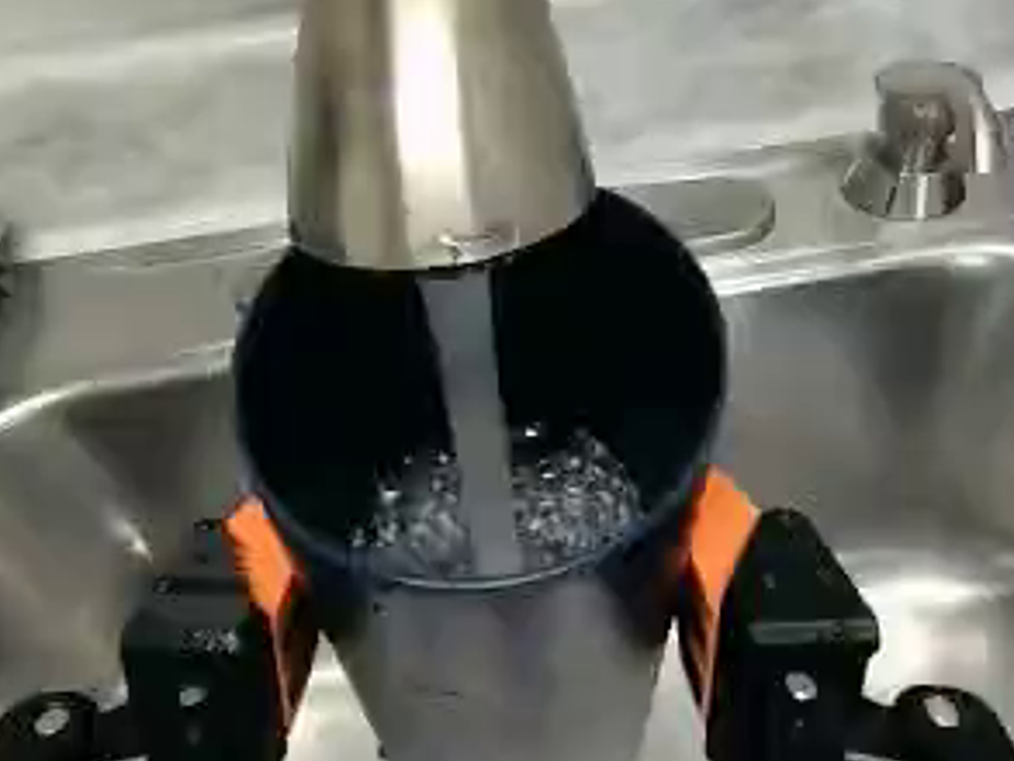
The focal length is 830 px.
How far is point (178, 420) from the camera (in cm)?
38.8
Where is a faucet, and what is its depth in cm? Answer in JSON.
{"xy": [915, 143], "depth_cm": 37.2}
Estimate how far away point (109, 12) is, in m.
0.417
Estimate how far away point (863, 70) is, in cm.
44.1
